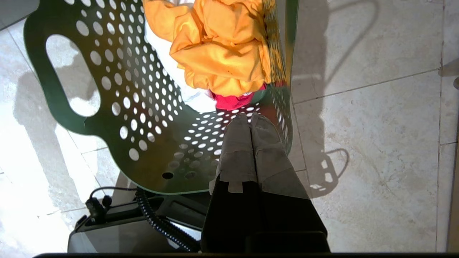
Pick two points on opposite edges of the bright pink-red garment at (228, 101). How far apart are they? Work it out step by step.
Physical size ≈ 8.6 cm
Edges: (216, 101), (250, 101)
Size in the image = 250 - 216 = 34 px
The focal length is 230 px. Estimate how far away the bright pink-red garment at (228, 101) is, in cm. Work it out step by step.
Depth = focal length * physical size / size in the image = 230 * 8.6 / 34 = 58.2 cm
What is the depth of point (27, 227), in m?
0.93
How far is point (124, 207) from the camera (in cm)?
53.8
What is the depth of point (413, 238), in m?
0.72
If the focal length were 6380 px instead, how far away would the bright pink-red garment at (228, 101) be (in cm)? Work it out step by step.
Depth = focal length * physical size / size in the image = 6380 * 8.6 / 34 = 1613.8 cm
